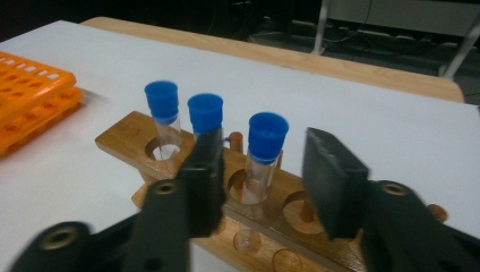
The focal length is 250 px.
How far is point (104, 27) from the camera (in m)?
0.578
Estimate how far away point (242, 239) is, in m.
0.174
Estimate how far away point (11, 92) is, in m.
0.273
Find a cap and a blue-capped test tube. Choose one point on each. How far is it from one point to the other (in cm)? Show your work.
Cap: pixel (205, 103), depth ≈ 11.6 cm
Blue-capped test tube: pixel (161, 90), depth ≈ 12.5 cm
Gap across the image ≈ 2.5 cm
Depth gap = 12.5 − 11.6 = 0.9 cm
Total distance = √(gap across the image² + depth gap²) = √(2.5² + 0.9²) = 2.7 cm
